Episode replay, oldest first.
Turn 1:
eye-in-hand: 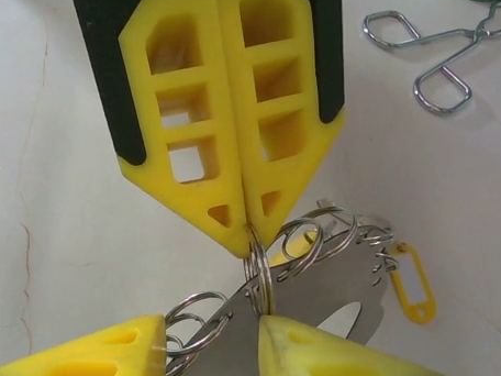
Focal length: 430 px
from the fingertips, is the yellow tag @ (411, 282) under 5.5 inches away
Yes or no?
no

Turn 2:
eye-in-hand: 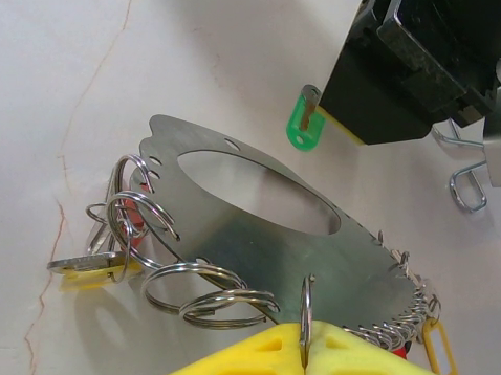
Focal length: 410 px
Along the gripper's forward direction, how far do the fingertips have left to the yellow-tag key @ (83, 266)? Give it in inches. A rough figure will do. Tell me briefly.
2 inches along the approach axis.

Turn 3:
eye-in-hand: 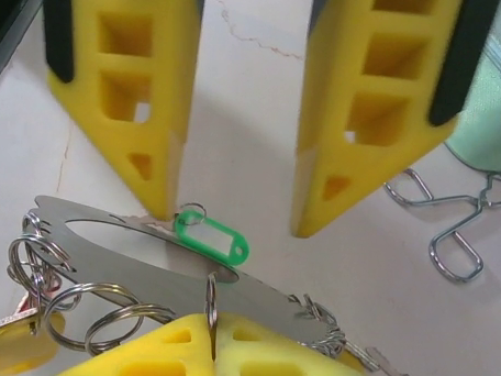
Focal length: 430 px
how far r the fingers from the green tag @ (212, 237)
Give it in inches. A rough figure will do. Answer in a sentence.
It's 6 inches.

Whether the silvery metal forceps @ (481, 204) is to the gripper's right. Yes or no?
yes

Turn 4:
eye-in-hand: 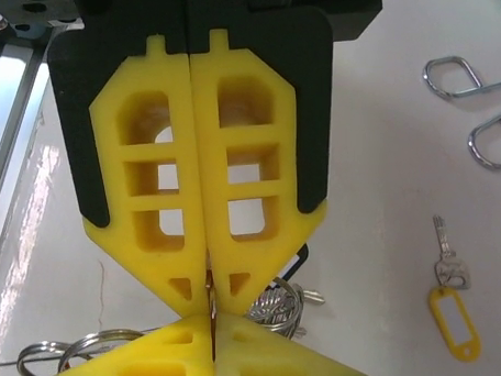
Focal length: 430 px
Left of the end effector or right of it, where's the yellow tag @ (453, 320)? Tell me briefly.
Right, I think.

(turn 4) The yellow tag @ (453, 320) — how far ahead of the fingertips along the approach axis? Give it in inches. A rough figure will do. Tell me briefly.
The yellow tag @ (453, 320): 6 inches.

